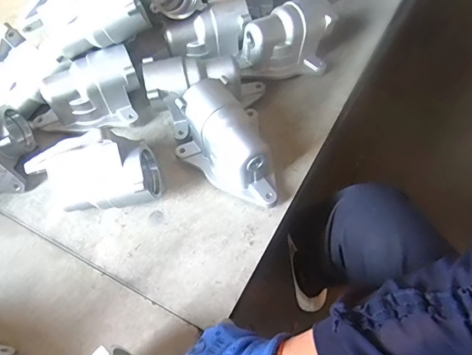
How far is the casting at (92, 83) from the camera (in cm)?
62.9
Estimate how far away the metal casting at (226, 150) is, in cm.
56.2
